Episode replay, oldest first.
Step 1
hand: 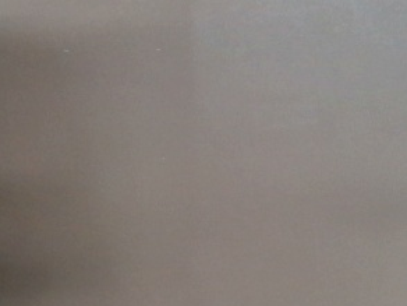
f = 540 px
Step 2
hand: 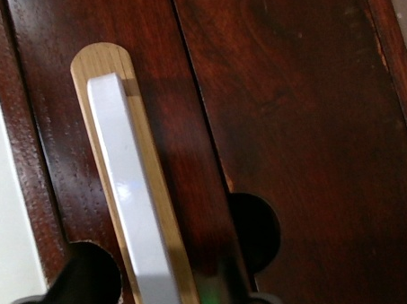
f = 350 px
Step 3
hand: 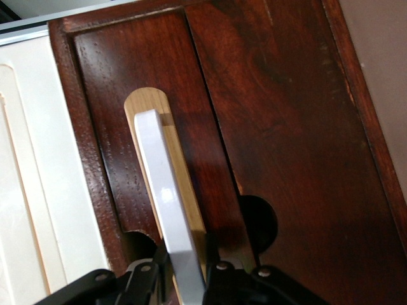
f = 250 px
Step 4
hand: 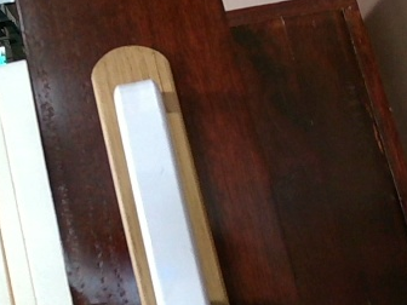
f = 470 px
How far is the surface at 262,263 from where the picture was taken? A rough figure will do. 17 centimetres
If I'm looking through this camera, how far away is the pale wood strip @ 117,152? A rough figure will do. 16 centimetres
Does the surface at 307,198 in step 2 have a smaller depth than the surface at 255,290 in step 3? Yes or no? No
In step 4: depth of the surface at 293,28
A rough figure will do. 30 centimetres
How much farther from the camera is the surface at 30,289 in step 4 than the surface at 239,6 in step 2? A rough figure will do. 10 centimetres
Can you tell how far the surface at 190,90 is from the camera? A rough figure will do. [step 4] 18 centimetres
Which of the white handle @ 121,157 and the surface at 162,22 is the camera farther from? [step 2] The surface at 162,22
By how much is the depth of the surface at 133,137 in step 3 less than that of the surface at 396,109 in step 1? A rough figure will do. 46 centimetres
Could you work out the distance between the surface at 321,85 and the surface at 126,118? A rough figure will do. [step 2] 10 centimetres
